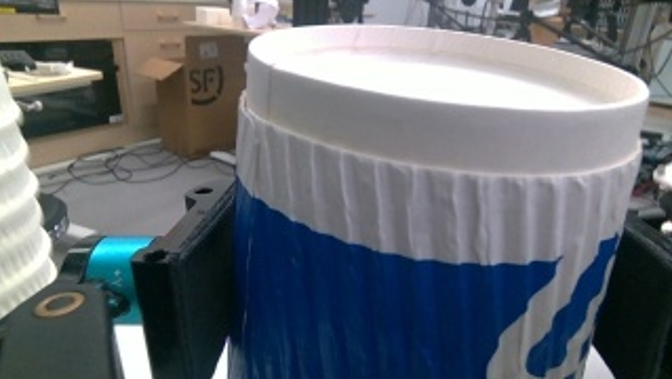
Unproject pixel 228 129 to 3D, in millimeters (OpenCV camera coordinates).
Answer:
(-631, -354, 2748)

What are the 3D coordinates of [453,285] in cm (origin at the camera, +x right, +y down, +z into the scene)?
(1.6, 1.3, 6.1)

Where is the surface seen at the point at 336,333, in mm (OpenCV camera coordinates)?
(0, 21, 66)

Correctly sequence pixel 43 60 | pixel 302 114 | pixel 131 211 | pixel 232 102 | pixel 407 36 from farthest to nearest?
1. pixel 232 102
2. pixel 43 60
3. pixel 131 211
4. pixel 407 36
5. pixel 302 114

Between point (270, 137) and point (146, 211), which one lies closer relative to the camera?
point (270, 137)

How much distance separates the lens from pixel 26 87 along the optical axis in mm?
1318

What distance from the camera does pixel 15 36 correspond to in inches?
85.79

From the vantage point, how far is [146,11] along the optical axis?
8.671ft

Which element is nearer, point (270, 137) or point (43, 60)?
point (270, 137)

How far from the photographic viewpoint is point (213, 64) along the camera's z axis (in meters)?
2.54

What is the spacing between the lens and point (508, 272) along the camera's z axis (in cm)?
6.0

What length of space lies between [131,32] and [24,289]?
278.3 cm

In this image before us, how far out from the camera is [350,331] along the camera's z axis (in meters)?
0.07

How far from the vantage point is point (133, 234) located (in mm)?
1860

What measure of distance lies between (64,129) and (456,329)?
2813mm

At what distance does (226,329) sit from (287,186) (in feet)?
0.12

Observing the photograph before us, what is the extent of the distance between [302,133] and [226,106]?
273.5 centimetres

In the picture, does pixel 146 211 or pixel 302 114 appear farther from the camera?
pixel 146 211

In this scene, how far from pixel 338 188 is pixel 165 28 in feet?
9.92

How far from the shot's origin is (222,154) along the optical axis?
8.654ft

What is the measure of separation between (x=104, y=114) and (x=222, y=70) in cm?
70.0

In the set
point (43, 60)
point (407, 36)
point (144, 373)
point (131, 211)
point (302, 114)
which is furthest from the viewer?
point (43, 60)

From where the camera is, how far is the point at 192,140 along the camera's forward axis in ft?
8.47
